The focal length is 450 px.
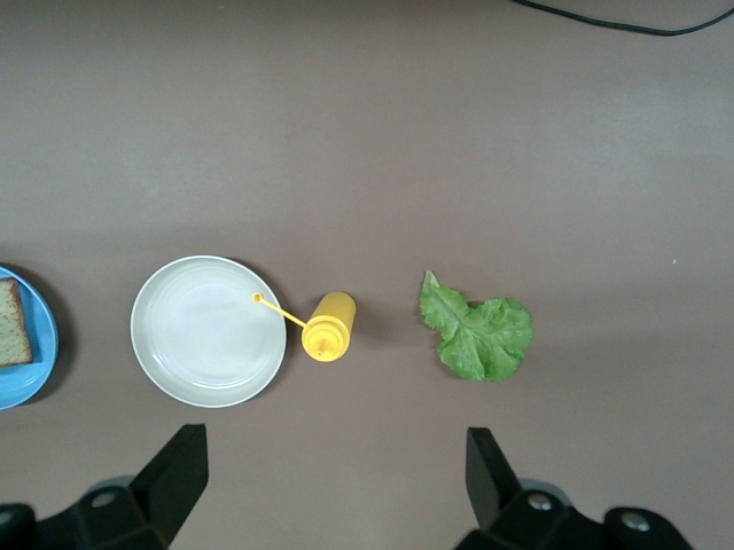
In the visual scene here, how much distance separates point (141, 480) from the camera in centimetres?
11.5

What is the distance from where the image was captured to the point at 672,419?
23.20 inches

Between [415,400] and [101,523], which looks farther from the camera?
[415,400]

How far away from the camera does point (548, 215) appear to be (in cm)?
55.5

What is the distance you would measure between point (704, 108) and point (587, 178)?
159 mm

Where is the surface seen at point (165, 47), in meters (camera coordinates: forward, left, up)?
(0.532, 0.247, 0.278)

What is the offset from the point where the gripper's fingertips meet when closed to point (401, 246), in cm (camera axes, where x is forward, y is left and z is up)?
(40.0, -5.1, 9.8)

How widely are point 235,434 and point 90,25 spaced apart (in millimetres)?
546

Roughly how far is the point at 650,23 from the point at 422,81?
0.277 meters

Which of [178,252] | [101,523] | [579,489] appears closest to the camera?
[101,523]

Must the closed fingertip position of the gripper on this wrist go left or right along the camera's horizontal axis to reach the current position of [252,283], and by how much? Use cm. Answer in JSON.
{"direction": "left", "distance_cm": 13.7}

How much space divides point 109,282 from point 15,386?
0.190 m

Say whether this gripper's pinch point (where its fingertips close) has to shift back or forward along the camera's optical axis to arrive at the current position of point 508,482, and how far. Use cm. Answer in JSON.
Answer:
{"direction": "back", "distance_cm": 4.9}

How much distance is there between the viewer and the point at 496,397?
0.590 meters

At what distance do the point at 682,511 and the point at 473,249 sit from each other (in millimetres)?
471

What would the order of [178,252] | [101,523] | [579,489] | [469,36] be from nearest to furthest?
[101,523] < [469,36] < [178,252] < [579,489]

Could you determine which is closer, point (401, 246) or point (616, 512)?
point (616, 512)

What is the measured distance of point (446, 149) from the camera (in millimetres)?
545

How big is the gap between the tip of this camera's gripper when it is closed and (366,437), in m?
0.464

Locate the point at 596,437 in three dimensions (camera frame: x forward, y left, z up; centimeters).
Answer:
(59.5, -30.6, -21.7)

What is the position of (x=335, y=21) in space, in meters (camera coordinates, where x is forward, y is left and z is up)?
(0.525, 0.041, 0.305)

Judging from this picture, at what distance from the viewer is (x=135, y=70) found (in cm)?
53.7

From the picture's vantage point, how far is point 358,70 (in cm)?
53.3

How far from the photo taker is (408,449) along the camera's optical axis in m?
0.602

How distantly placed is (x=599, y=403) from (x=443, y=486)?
23.8 cm

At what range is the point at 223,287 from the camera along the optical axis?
569mm

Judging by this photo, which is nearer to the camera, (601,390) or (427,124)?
(427,124)
